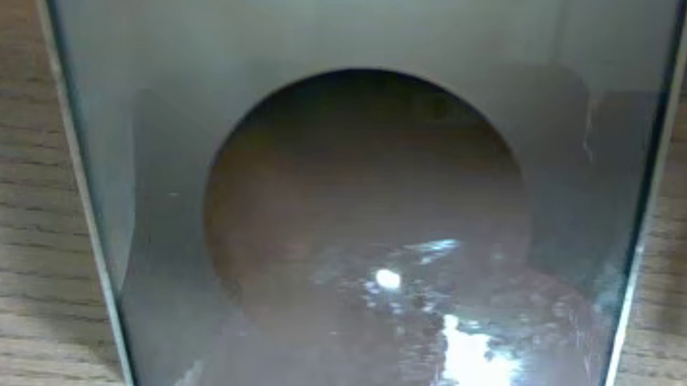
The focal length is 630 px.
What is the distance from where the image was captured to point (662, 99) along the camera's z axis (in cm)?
8.5

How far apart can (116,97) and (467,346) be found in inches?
2.47

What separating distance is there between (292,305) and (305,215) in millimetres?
15

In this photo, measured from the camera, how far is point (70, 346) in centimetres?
10.7

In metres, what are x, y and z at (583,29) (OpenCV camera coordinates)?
(0.031, -0.021, 0.081)

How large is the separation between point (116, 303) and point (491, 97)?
0.064 meters

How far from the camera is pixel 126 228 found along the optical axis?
9.5cm

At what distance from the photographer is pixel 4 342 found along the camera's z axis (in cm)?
10.8

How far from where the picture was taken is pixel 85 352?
10.8 centimetres

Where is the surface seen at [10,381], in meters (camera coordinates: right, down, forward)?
(-0.057, 0.033, 0.111)

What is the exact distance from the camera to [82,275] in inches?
4.01

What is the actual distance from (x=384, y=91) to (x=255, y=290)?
1.40 inches

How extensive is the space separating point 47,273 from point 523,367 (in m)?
0.077

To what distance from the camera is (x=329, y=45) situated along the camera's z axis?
3.26 inches

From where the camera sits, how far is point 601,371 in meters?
0.099

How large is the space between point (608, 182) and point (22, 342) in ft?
0.319

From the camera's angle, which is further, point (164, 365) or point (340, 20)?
point (164, 365)

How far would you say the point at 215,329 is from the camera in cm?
9.9

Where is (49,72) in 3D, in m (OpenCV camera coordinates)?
(-0.039, -0.016, 0.090)

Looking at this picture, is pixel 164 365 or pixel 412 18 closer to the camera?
pixel 412 18
